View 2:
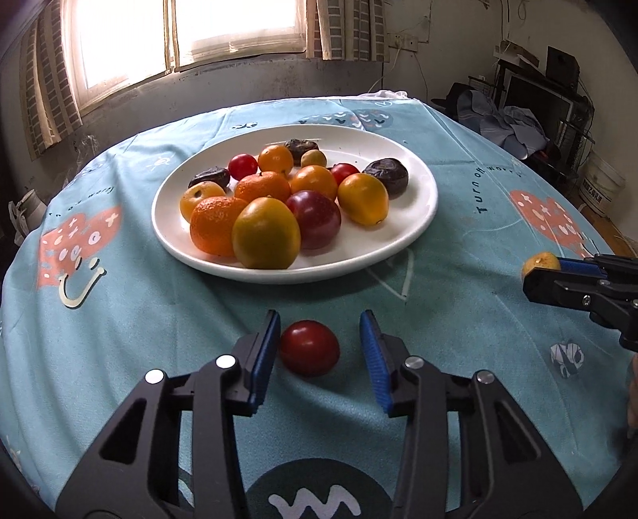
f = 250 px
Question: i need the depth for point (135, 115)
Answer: 26.9in

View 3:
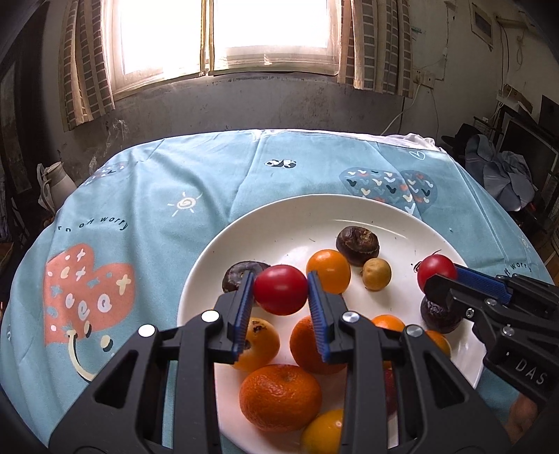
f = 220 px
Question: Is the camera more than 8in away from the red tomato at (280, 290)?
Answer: no

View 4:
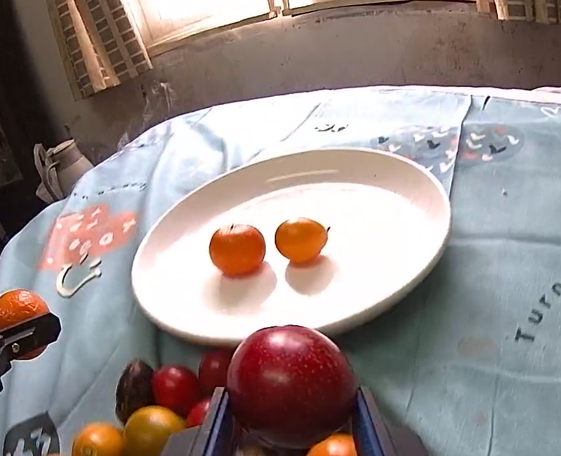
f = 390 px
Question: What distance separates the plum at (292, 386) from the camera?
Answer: 3.8in

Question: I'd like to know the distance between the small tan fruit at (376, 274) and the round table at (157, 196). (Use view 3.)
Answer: 11.0in

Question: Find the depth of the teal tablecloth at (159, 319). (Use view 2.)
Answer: 5.3in

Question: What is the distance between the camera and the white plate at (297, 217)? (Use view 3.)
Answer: 8.8in

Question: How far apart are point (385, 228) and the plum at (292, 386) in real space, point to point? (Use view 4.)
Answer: 9.1in

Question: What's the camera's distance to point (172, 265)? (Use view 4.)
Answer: 13.1in

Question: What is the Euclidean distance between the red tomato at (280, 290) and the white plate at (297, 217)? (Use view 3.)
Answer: 5.0in

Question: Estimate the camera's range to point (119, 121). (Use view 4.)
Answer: 55.5in

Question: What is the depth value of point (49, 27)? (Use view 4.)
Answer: 49.0in

